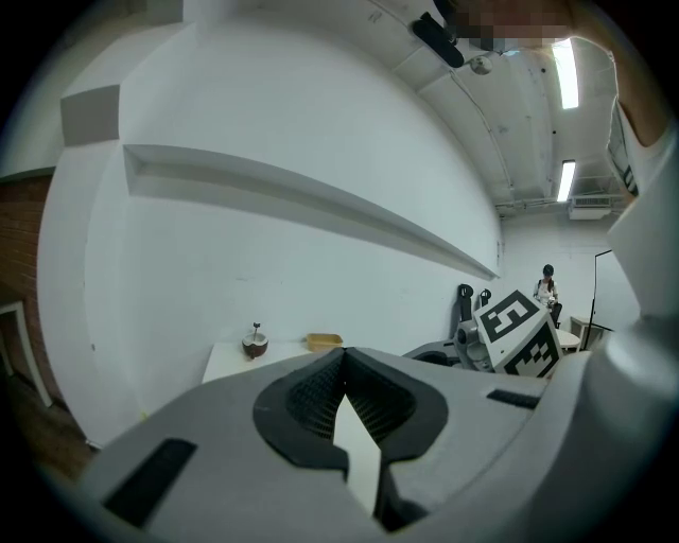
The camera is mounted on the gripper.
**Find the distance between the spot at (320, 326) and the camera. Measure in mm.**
Relative to the camera, the spot at (320, 326) sits at a depth of 825 millimetres.

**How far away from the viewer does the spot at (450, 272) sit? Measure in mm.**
The range from the camera to the spot at (450, 272) is 1619 millimetres.

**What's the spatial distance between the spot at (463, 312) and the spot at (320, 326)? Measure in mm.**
The 3D distance between the spot at (463, 312) and the spot at (320, 326) comes to 1858 millimetres.

